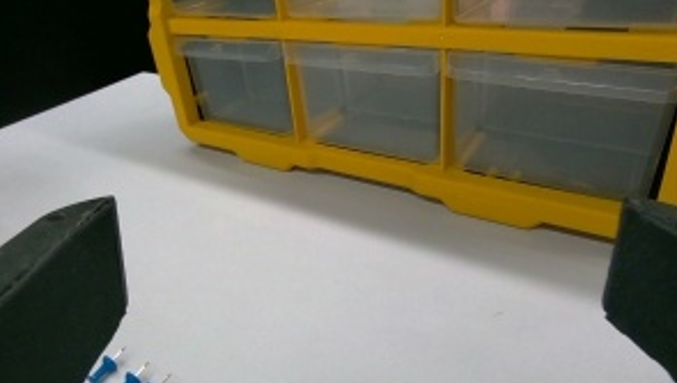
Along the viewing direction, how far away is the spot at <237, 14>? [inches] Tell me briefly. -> The spot at <237, 14> lies at roughly 14.5 in from the camera.
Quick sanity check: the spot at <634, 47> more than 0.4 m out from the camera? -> nope
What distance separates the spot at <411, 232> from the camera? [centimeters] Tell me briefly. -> From the viewpoint of this photo, the spot at <411, 232> is 32.1 cm away.
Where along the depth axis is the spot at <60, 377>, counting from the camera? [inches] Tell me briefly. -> Measured from the camera, the spot at <60, 377> is 2.8 in away.
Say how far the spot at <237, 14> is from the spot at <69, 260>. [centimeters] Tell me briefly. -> As the crow flies, the spot at <237, 14> to the spot at <69, 260> is 33.0 cm.
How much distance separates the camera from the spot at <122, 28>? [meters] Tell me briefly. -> The spot at <122, 28> appears at a camera distance of 1.495 m.
